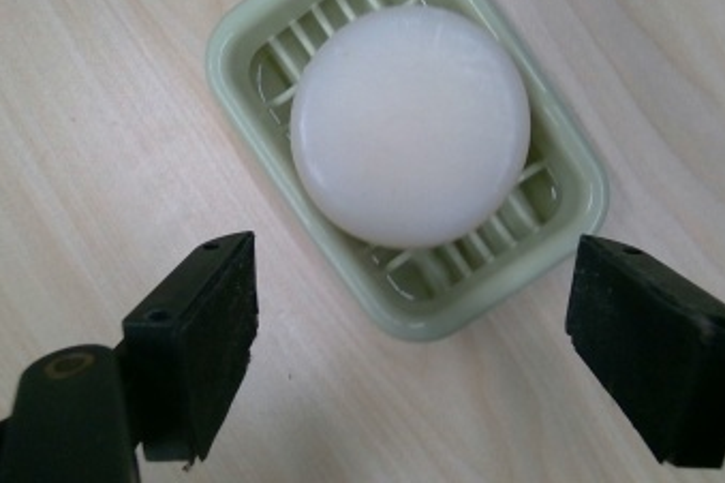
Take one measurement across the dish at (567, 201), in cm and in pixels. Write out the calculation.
True size: about 8.4 cm
Opposite edges: (291, 207), (524, 46)
Size in pixels = sqrt((524 - 291)^2 + (207 - 46)^2) = 283 px
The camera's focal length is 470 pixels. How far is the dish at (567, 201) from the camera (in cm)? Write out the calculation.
Distance from the camera = focal length * true size / size in pixels = 470 * 8.4 / 283 = 14.0 cm
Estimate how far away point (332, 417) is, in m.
0.18
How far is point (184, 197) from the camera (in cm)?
18.0
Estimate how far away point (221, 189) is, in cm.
17.9
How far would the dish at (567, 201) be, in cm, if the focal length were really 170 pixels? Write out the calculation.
Distance from the camera = focal length * true size / size in pixels = 170 * 8.4 / 283 = 5.0 cm
